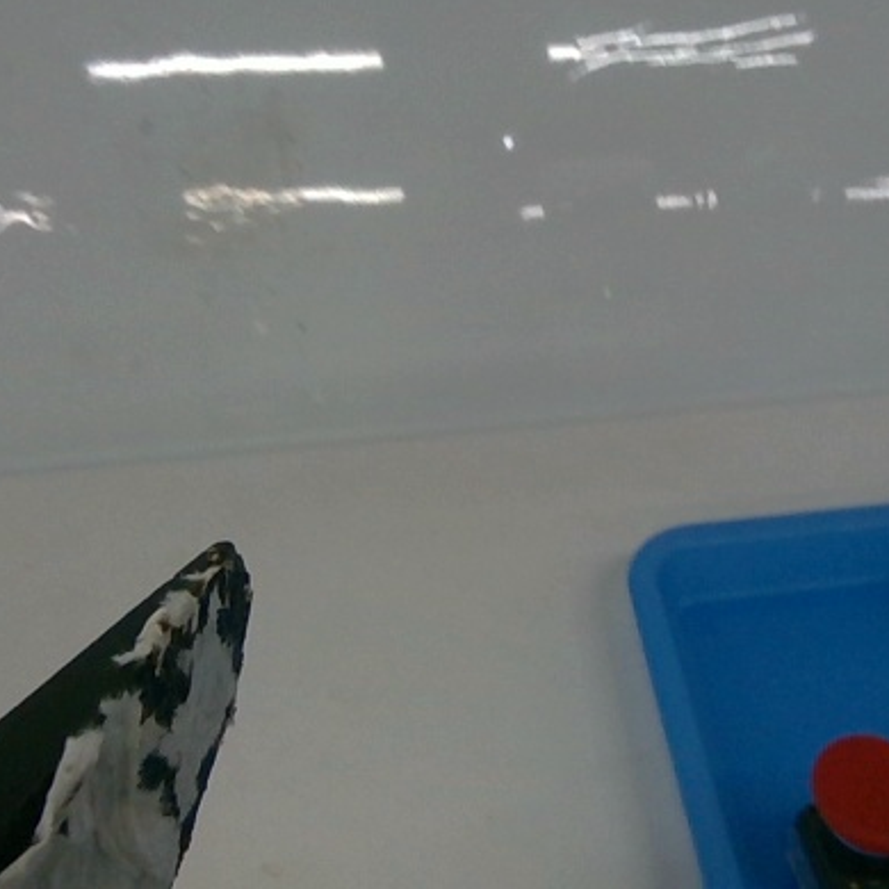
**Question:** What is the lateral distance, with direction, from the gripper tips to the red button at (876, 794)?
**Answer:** right by 0.090 m

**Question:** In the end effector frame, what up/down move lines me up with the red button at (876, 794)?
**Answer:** down by 0.189 m

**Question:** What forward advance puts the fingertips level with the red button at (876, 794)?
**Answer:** around 0.105 m

